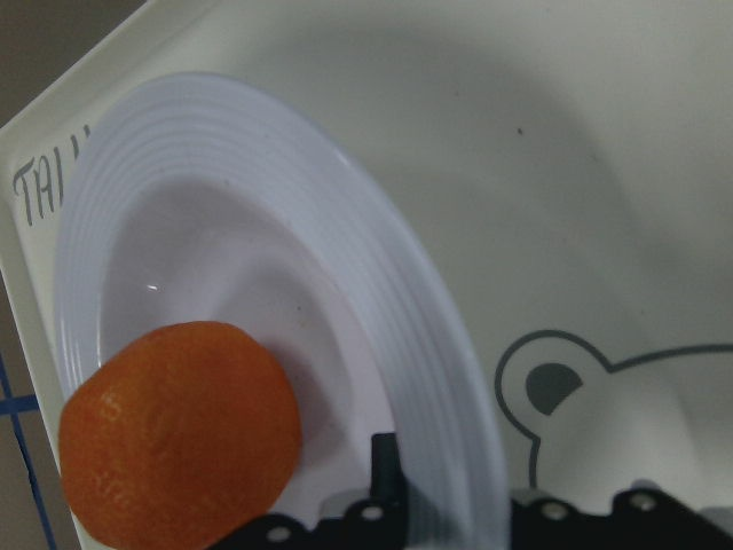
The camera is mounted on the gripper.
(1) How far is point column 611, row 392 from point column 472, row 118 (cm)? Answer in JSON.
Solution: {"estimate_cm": 8.9}
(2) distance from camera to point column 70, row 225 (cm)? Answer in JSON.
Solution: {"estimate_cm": 21.0}
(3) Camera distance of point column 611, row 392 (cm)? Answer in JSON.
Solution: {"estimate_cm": 15.0}
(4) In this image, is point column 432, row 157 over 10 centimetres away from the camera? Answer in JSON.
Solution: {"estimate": true}
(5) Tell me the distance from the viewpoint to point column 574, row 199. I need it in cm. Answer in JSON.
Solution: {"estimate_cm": 14.9}
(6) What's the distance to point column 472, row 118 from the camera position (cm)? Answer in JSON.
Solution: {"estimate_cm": 16.1}
